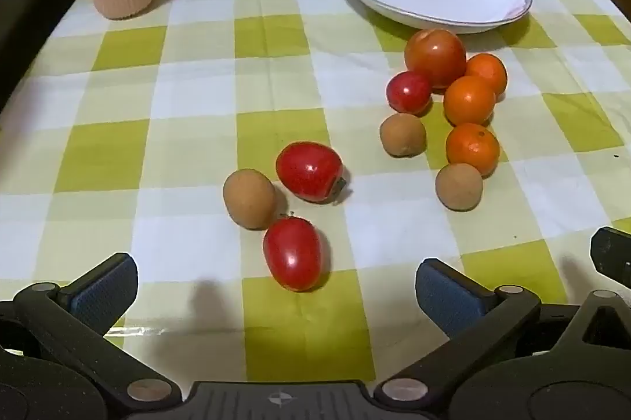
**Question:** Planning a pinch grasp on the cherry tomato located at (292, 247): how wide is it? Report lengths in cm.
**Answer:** about 2.6 centimetres

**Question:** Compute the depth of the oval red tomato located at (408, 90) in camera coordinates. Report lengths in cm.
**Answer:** about 26.4 centimetres

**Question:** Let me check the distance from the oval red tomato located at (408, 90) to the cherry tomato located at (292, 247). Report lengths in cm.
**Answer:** about 13.4 centimetres

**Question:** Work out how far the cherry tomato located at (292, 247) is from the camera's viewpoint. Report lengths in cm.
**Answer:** about 19.1 centimetres

